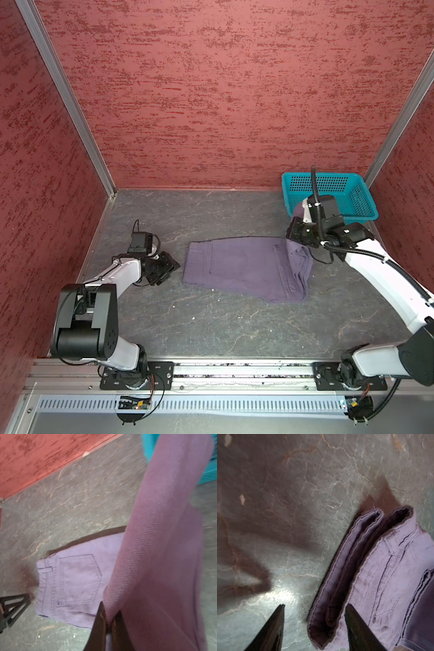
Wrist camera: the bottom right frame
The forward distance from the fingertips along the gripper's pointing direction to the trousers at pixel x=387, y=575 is 6.3 centimetres.
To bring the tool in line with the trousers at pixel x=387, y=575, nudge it right.
